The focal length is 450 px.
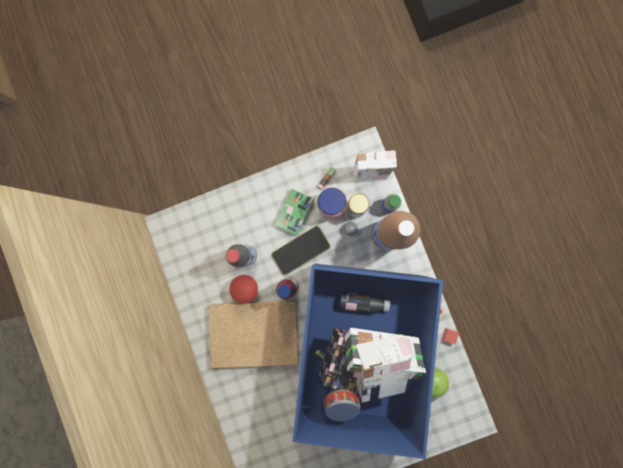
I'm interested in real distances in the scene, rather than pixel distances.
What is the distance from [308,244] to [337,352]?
31.5cm

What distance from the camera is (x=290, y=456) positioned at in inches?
48.45

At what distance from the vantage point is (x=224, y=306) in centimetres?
122.9

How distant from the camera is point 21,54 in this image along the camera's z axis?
220.5 cm

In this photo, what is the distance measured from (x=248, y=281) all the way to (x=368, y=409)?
479 mm

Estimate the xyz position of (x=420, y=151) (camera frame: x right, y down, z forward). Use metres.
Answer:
(0.508, -0.384, 2.101)

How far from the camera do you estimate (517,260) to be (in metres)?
2.06

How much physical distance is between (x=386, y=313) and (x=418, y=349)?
0.599 ft

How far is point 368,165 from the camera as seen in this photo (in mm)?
1062

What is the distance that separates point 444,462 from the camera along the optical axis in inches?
80.27

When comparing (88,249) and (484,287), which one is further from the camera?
(484,287)

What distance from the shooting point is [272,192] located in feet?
4.14

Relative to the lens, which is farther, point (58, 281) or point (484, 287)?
point (484, 287)

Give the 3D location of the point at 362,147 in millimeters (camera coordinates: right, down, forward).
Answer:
(143, -241, 1257)

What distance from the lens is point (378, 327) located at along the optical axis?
48.49 inches

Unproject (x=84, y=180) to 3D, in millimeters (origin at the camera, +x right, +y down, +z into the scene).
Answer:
(-1095, -257, 2165)

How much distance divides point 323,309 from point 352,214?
275mm

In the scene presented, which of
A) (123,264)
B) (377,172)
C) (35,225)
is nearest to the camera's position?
(35,225)

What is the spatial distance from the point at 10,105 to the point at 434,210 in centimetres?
211.4

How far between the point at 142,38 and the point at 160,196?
77.4cm

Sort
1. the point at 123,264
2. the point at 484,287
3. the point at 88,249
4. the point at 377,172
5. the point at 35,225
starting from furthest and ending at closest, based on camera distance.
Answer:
the point at 484,287, the point at 377,172, the point at 123,264, the point at 88,249, the point at 35,225

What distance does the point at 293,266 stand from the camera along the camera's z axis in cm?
124.3

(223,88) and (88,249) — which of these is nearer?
(88,249)
